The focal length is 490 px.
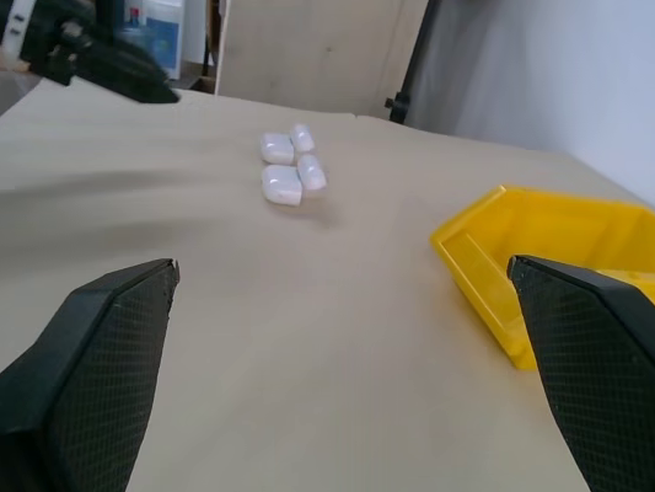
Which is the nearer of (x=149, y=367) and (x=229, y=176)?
(x=149, y=367)

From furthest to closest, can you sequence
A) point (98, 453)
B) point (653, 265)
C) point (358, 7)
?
1. point (358, 7)
2. point (653, 265)
3. point (98, 453)

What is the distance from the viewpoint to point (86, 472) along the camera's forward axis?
63 mm

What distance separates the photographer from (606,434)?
71 mm

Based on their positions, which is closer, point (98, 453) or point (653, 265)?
point (98, 453)

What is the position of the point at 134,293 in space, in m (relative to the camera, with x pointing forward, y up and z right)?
(0.080, -0.008, -0.032)

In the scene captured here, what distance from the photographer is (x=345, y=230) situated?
41.1 cm

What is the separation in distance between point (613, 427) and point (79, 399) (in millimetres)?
74

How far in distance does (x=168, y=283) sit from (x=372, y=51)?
0.979m

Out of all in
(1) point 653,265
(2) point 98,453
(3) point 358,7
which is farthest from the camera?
(3) point 358,7

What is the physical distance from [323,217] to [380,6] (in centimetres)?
69.1

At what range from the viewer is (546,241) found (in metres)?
0.379

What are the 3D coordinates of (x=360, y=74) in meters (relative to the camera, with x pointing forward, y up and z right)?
(1.004, 0.355, 0.068)

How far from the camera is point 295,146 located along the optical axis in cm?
49.3

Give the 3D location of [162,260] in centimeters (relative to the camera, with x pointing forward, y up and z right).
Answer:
(9.9, -0.3, -3.4)

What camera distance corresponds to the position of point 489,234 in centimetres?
35.7

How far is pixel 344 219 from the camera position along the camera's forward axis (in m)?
0.427

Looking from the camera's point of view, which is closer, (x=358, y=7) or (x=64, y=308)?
(x=64, y=308)

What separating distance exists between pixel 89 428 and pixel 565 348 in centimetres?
7.5

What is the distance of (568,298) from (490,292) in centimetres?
24.0

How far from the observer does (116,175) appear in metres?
0.391

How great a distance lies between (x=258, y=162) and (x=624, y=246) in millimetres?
344

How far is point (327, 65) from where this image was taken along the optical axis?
38.60 inches
